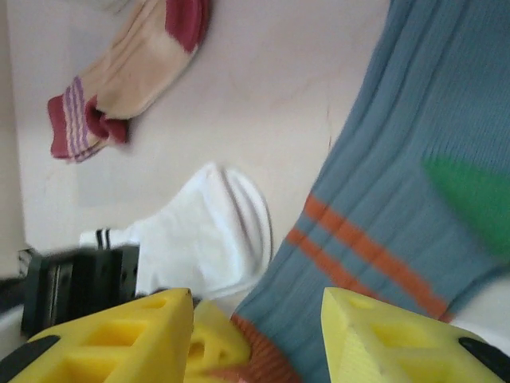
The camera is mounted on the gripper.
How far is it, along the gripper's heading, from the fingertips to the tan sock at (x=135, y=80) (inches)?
8.4 inches
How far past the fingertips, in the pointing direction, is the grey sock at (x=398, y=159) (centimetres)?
6.4 centimetres
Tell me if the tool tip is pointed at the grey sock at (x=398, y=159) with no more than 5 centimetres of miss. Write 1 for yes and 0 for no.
0
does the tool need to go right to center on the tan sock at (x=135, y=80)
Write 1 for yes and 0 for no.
0
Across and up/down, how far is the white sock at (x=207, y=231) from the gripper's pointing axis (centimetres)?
3.7 centimetres to the left and 5.9 centimetres down
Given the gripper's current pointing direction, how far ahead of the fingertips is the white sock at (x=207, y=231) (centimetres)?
12.6 centimetres
